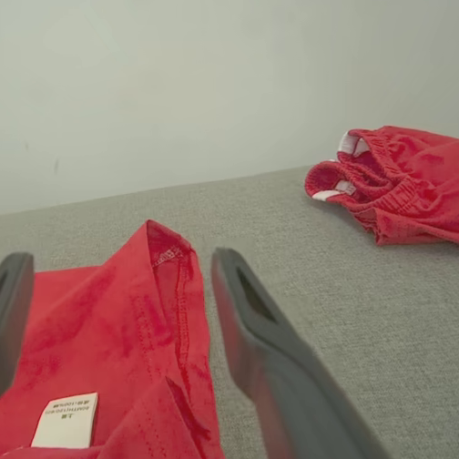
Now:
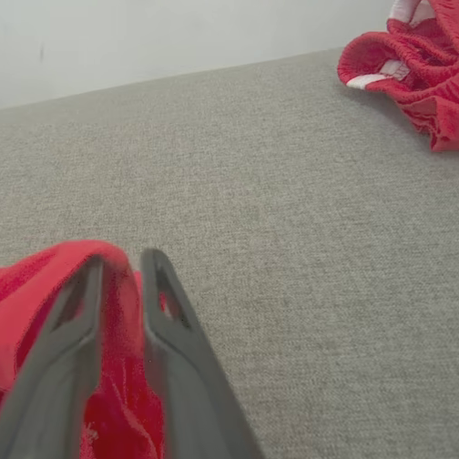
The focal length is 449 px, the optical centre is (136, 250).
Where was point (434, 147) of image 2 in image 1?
[378, 242]
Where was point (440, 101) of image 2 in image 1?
[378, 211]
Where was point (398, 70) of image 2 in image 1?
[348, 188]
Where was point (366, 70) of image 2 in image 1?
[325, 187]
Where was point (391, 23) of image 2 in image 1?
[340, 154]
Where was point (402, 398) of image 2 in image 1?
[372, 403]
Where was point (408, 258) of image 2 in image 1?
[367, 316]
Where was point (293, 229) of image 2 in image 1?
[287, 299]
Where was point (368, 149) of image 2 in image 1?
[332, 244]
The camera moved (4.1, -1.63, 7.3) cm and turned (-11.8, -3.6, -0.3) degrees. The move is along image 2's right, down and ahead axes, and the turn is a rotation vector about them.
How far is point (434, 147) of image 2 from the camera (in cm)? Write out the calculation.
In image 1: (378, 242)
Lens distortion: too large to triangulate
Estimated depth ≈ 21.4 cm
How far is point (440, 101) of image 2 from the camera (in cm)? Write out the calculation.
In image 1: (378, 211)
Lens distortion: too large to triangulate
Estimated depth ≈ 19.8 cm
